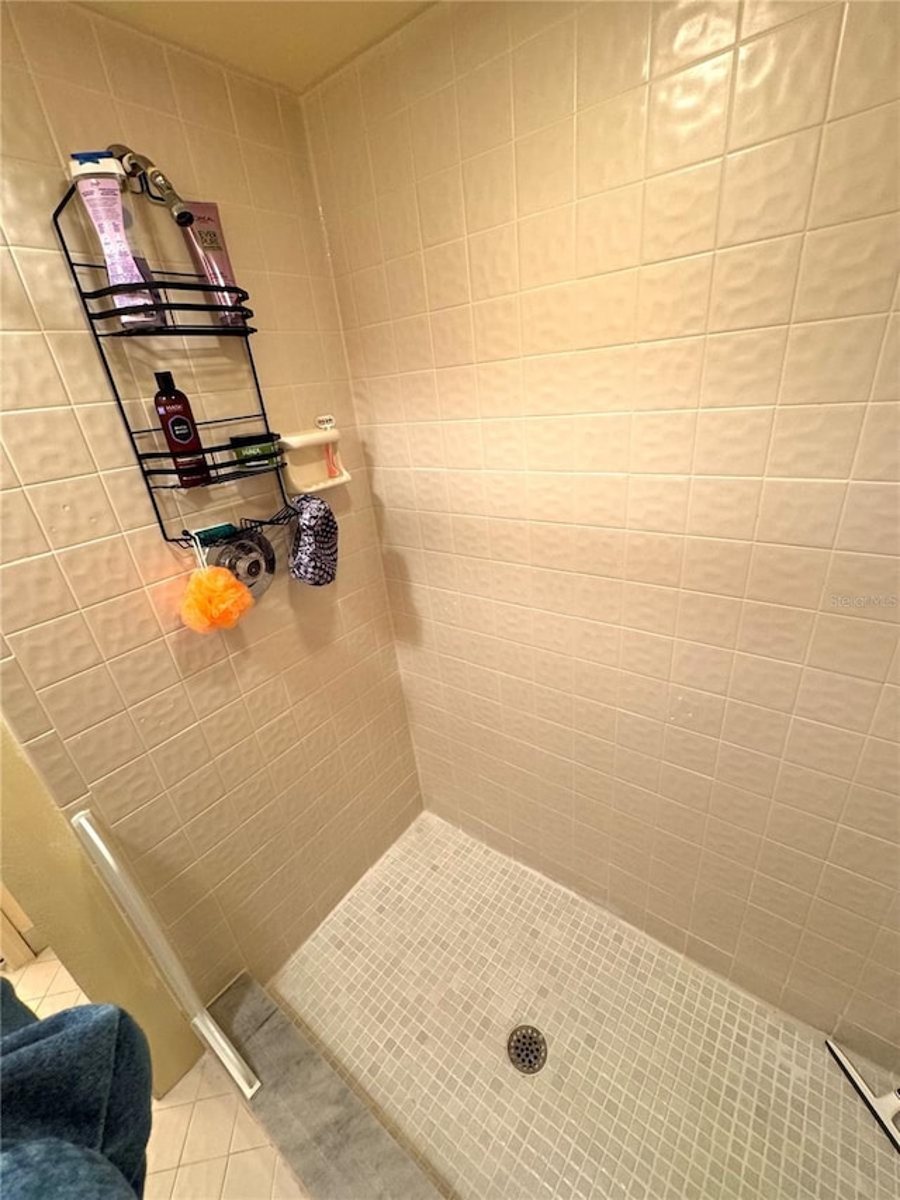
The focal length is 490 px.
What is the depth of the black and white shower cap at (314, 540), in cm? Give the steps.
Opposite edges: (317, 496), (312, 586)
Physical size: about 21.1 cm
Apparent size = sqrt((317 - 312)^2 + (586 - 496)^2) = 90 px
Depth = focal length * physical size / apparent size = 490 * 21.1 / 90 = 114.9 cm
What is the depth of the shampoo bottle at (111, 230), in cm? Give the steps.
Opposite edges: (90, 151), (150, 329)
Physical size: about 29.3 cm
Apparent size = sqrt((150 - 90)^2 + (329 - 151)^2) = 188 px
Depth = focal length * physical size / apparent size = 490 * 29.3 / 188 = 76.4 cm
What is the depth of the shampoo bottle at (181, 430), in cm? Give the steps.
Opposite edges: (160, 371), (197, 487)
Physical size: about 22.4 cm
Apparent size = sqrt((197 - 160)^2 + (487 - 371)^2) = 122 px
Depth = focal length * physical size / apparent size = 490 * 22.4 / 122 = 90.0 cm
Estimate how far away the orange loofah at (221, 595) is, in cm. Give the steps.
Opposite edges: (180, 602), (253, 602)
Physical size: about 14.6 cm
Apparent size = 253 - 180 = 73 px
Depth = focal length * physical size / apparent size = 490 * 14.6 / 73 = 98.0 cm
